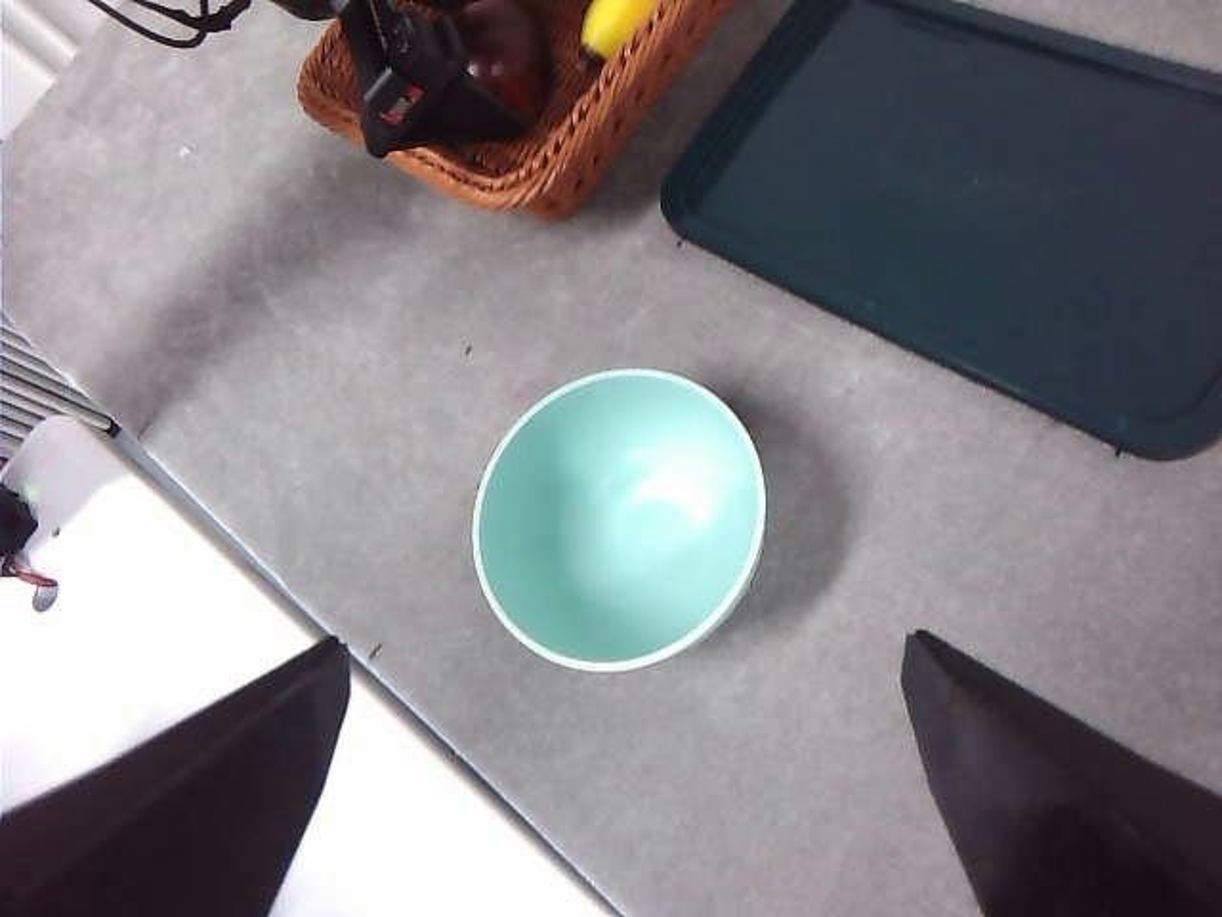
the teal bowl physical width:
11.4 cm
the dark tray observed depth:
37.7 cm
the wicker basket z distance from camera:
39.2 cm
